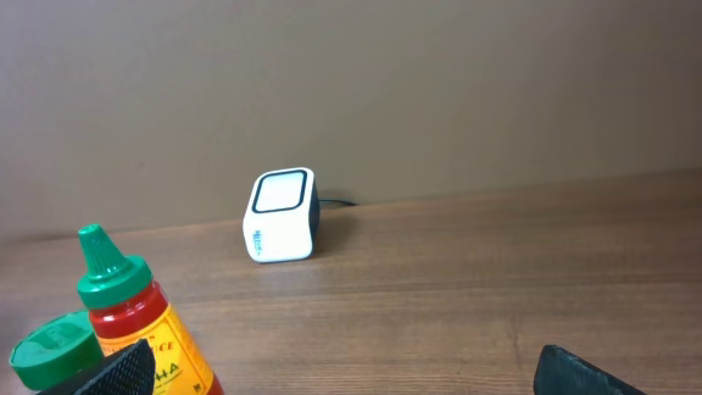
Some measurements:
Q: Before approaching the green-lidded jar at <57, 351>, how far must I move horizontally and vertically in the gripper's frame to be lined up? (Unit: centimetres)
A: left 21.6 cm; down 14.2 cm
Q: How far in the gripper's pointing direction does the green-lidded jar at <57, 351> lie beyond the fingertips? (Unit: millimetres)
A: 152 mm
